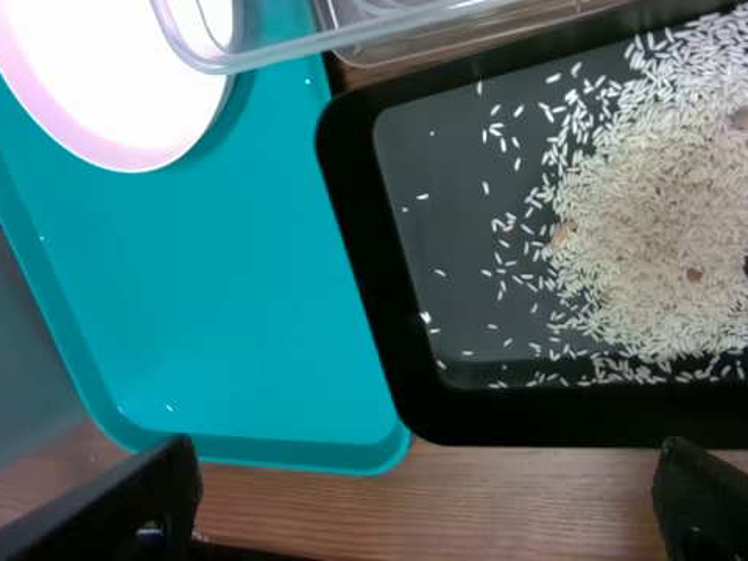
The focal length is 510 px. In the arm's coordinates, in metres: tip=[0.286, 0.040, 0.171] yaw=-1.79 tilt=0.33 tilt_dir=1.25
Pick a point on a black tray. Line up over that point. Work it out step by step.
Black tray: at (399, 130)
Spot straight below the gripper: (541, 219)
Offset right in the image ≈ -0.075 m
Offset up in the image ≈ 0.039 m
Image right, in the arm's axes = (cos(yaw), sin(yaw)) = (cos(-1.79), sin(-1.79)) = (-0.217, -0.976)
Image up, in the arm's axes = (-sin(yaw), cos(yaw)) = (0.976, -0.217)
Move = offset right · image right + offset up · image up = -0.075 · (-0.217, -0.976) + 0.039 · (0.976, -0.217) = (0.054, 0.065) m
Goal = tip + move = (0.286, 0.040) + (0.054, 0.065) = (0.340, 0.105) m
Distance to move = √(0.054² + 0.065²) = 0.085 m
Already lined up (within 0.02 m)? 0.085 ≥ 0.02, so no
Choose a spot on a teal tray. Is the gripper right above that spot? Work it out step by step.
Teal tray: at (184, 262)
Spot straight below the gripper: (541, 219)
Offset right in the image ≈ -0.237 m
Offset up in the image ≈ -0.056 m
Image right, in the arm's axes = (cos(yaw), sin(yaw)) = (cos(-1.79), sin(-1.79)) = (-0.217, -0.976)
Image up, in the arm's axes = (-sin(yaw), cos(yaw)) = (0.976, -0.217)
Move = offset right · image right + offset up · image up = -0.237 · (-0.217, -0.976) + (-0.056) · (0.976, -0.217) = (-0.003, 0.243) m
Goal = tip + move = (0.286, 0.040) + (-0.003, 0.243) = (0.283, 0.283) m
Distance to move = √((-0.003)² + 0.243²) = 0.243 m
Lined up (within 0.02 m)? 0.243 ≥ 0.02, so no
